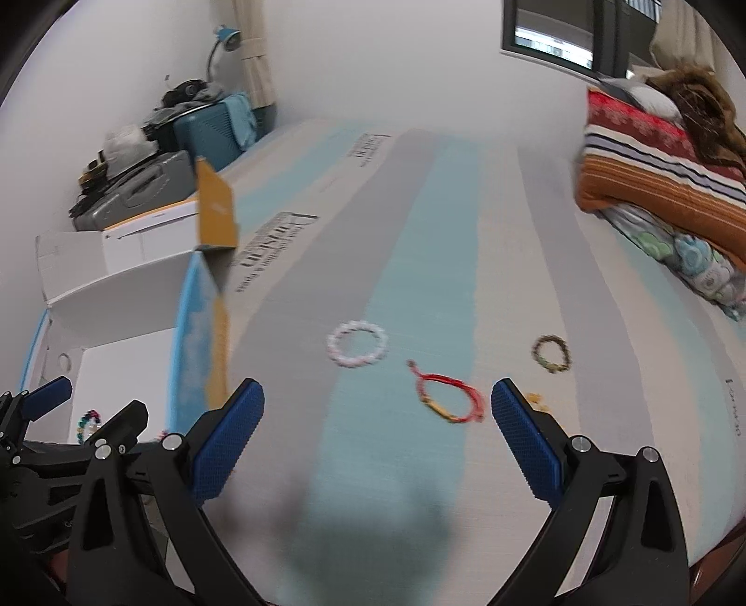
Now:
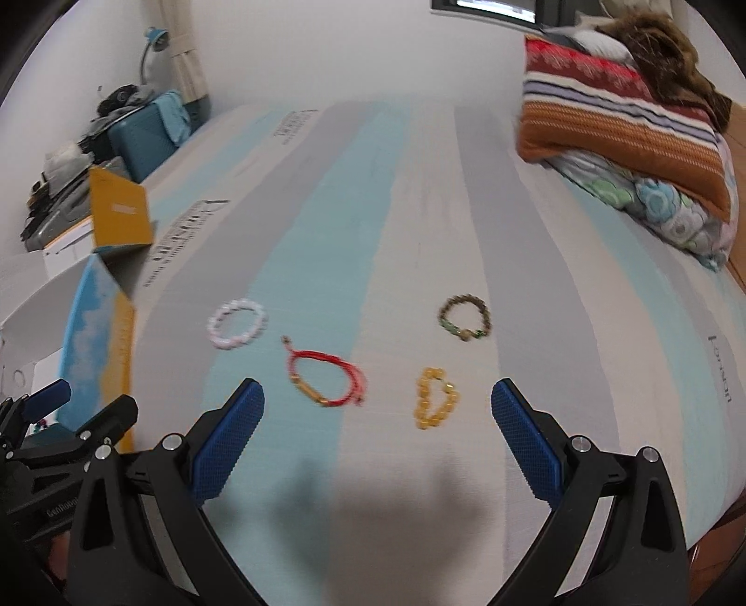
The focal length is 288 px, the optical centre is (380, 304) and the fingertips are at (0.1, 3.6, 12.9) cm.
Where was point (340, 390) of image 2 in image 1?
[464, 410]
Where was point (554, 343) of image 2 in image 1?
[613, 378]
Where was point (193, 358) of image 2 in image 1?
[313, 374]
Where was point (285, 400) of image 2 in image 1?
[415, 417]
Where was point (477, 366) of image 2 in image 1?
[563, 394]
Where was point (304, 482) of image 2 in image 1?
[433, 490]
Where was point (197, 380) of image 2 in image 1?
[322, 396]
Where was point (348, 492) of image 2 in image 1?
[472, 499]
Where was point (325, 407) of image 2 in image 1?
[452, 423]
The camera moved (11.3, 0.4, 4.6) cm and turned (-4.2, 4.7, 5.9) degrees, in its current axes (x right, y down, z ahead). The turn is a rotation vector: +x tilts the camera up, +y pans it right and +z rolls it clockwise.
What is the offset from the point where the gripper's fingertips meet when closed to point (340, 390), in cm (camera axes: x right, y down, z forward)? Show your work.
Match in image 1: (464, 410)
Lens distortion: too large to triangulate
Estimated depth ~ 25.4 cm
Right of the camera ~ -3.7 cm
Down from the camera ~ 7.9 cm
Offset = (right, down, depth) - fingertips = (-3.7, 7.9, 25.4) - (0.1, 3.6, 12.9) = (-3.8, 4.3, 12.5) cm
If I closed now, would that point be between the fingertips? no
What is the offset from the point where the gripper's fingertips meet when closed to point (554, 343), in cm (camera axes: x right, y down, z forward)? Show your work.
Match in image 1: (613, 378)
Lens distortion: too large to triangulate
Estimated depth ~ 28.7 cm
Right of the camera ~ 20.1 cm
Down from the camera ~ 4.6 cm
Offset = (right, down, depth) - fingertips = (20.1, 4.6, 28.7) - (0.1, 3.6, 12.9) = (20.0, 1.0, 15.8) cm
If I closed now, would that point be between the fingertips? no
